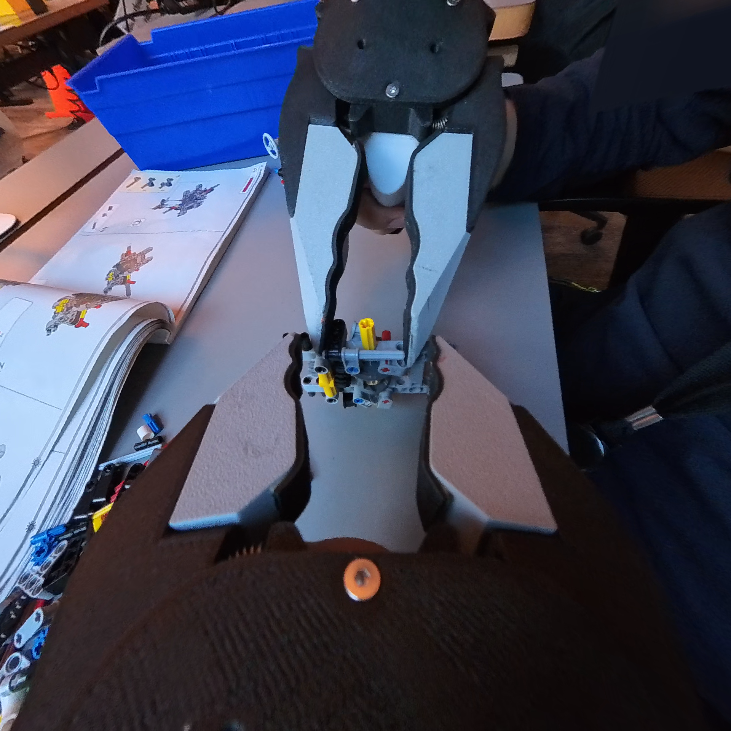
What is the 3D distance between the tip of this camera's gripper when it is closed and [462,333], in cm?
9.8

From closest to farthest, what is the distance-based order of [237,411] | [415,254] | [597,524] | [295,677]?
[295,677] → [597,524] → [237,411] → [415,254]

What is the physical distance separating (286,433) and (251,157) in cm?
46.2

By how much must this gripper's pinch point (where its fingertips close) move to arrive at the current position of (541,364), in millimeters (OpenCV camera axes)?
(116, 14, 49)

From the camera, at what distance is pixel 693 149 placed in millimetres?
247

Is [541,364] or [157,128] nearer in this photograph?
[541,364]

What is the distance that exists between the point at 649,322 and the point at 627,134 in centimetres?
17.1

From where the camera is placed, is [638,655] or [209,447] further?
[209,447]

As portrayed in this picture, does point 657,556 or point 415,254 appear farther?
point 657,556

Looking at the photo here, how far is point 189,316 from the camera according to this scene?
262 mm

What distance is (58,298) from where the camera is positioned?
227 millimetres

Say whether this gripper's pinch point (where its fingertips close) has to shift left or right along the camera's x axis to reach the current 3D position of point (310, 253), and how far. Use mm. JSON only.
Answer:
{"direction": "left", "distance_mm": 25}

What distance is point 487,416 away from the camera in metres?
0.087

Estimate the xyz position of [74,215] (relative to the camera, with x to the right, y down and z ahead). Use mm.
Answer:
(-362, -187, 382)

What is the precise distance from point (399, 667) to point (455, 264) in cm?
13.3

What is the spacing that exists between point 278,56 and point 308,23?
0.203 meters

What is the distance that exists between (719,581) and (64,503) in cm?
34.9

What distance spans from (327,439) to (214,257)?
217 mm

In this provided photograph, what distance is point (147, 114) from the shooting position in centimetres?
35.6

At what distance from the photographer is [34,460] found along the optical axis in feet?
0.621

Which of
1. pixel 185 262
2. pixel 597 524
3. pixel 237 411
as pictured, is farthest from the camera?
pixel 185 262

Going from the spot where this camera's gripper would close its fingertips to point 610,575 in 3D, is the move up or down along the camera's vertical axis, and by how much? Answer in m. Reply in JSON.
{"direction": "down", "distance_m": 0.052}

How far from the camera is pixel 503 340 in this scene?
0.214 m

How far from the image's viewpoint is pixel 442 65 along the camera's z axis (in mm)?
125

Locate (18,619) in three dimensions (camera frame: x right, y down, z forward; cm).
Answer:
(-17.2, 12.6, 15.2)

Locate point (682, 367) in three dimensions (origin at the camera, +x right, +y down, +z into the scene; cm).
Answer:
(16.9, 0.1, 16.4)

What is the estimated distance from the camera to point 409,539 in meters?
0.156
